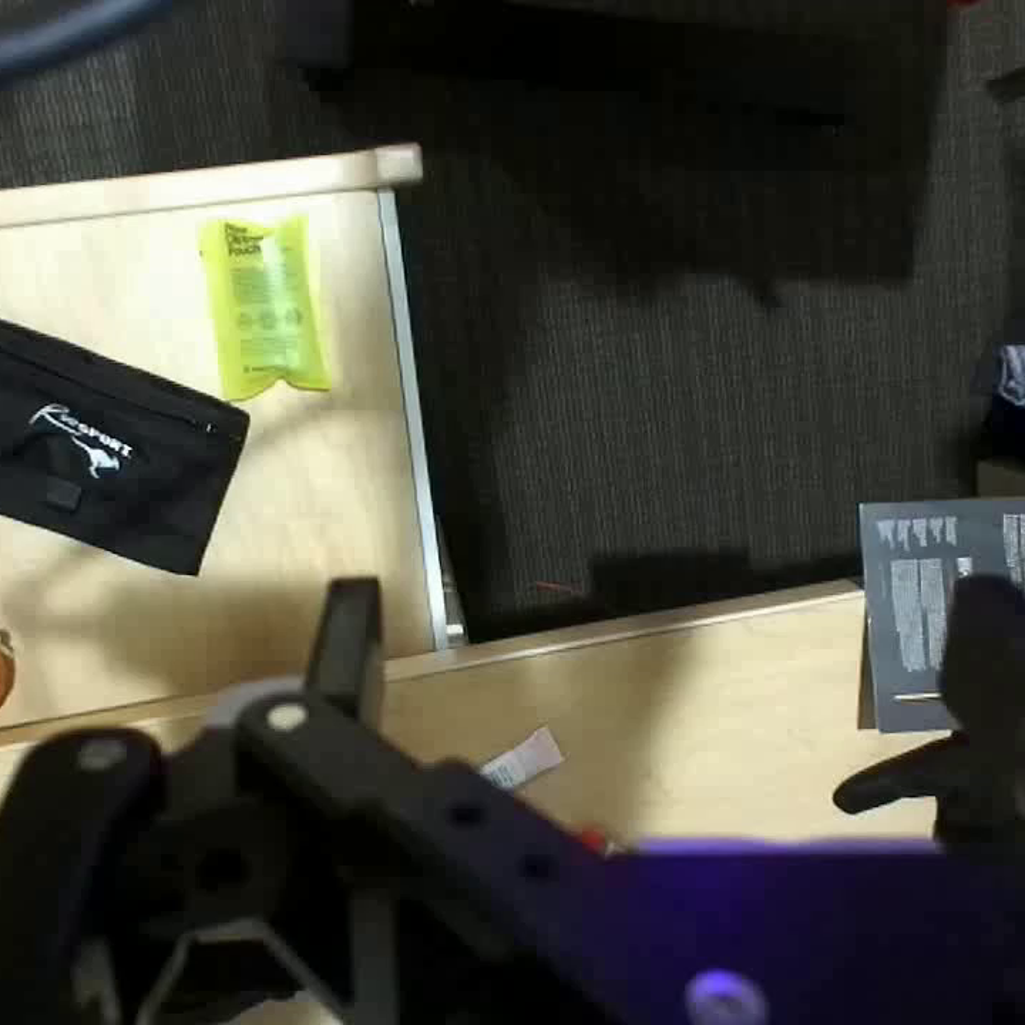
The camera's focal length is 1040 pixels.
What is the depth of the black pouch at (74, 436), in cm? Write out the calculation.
Real size ~ 10.1 cm
Edges: (44, 527), (101, 356)
Size in pixels = sqrt((101 - 44)**2 + (527 - 356)**2) = 180 px
Depth = focal length * real size / size in pixels = 1040 * 10.1 / 180 = 58.4 cm
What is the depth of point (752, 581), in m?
1.36
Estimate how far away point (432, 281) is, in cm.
123.3
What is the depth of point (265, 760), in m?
0.11
